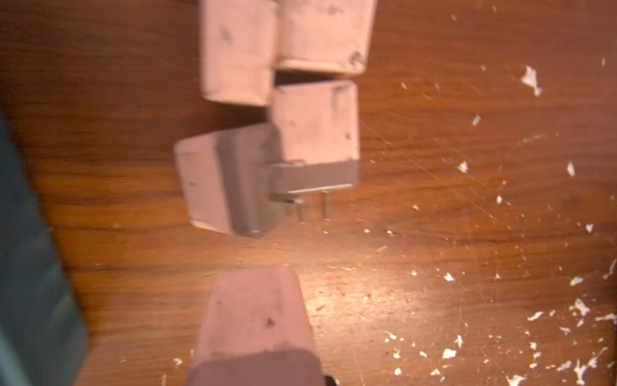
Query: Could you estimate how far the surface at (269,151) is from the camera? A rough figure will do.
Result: Roughly 127 mm.
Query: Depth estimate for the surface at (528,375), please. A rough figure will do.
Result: Roughly 255 mm.
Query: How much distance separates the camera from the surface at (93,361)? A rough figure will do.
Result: Roughly 155 mm.
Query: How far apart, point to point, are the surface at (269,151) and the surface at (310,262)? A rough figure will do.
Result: Roughly 78 mm.
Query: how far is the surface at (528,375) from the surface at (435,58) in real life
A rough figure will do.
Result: Roughly 239 mm.
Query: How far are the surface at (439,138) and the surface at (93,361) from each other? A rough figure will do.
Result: Roughly 234 mm.
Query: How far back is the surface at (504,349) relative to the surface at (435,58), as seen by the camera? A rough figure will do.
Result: Roughly 73 mm.
